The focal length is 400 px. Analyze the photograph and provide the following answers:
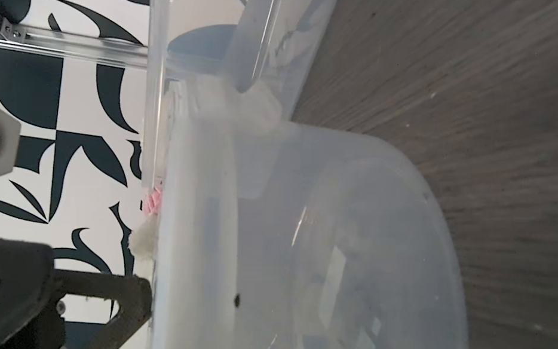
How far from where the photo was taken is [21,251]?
4.05 inches

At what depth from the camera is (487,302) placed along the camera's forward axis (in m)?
0.113

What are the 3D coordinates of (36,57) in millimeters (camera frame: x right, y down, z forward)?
(-453, -202, 709)

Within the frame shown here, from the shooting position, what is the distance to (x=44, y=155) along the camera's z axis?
69.8cm

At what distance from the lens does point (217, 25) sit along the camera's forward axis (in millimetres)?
233

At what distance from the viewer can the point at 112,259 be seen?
0.718m

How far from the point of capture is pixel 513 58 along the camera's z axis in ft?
0.370

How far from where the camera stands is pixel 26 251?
103 millimetres

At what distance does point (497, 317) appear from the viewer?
109mm

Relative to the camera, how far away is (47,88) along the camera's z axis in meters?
0.711
